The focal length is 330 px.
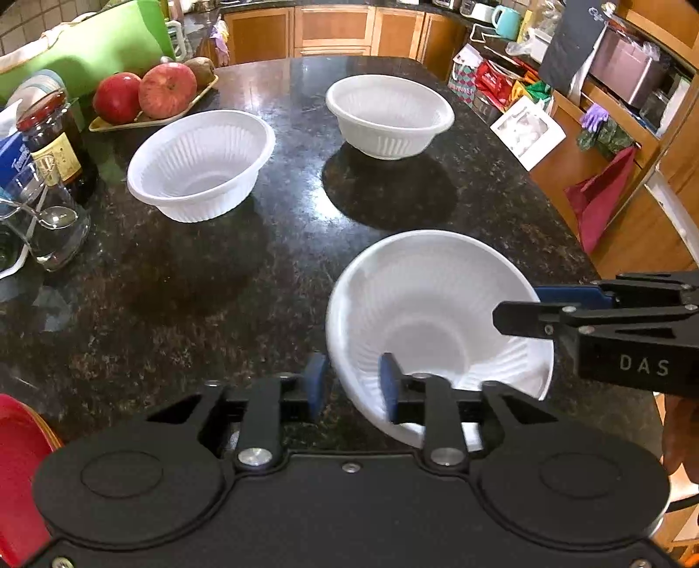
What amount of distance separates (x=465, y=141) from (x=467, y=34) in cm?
228.9

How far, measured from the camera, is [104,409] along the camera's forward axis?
164 mm

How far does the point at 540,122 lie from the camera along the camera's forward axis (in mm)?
1185

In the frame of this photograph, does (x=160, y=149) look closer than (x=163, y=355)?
No

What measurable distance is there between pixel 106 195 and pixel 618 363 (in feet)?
1.394

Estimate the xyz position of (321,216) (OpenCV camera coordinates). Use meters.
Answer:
(-0.027, -0.057, 0.269)

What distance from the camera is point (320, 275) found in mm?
238

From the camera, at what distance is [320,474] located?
5.6 cm

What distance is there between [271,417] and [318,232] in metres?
0.199

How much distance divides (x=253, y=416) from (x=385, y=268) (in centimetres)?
12.3

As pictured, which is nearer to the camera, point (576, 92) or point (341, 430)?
point (341, 430)

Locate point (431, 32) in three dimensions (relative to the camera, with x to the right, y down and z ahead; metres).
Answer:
(0.605, -1.956, 1.919)

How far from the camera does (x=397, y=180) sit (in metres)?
0.303

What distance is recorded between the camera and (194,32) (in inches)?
42.29

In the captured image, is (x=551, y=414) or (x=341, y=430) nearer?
(x=551, y=414)

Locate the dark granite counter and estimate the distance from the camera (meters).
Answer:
[218, 279], 0.228 meters

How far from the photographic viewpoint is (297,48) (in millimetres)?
1882

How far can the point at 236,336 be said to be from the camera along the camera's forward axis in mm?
206

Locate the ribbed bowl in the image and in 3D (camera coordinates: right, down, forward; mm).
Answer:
(201, 167), at (-146, -112, 275)
